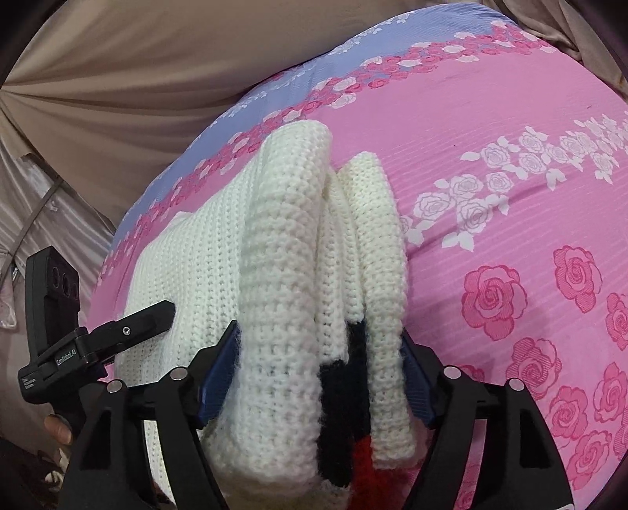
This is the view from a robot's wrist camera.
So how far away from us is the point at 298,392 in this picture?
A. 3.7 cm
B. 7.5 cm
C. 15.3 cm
B
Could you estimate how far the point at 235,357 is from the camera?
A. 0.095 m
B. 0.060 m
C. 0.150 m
A
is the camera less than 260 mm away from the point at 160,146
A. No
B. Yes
A
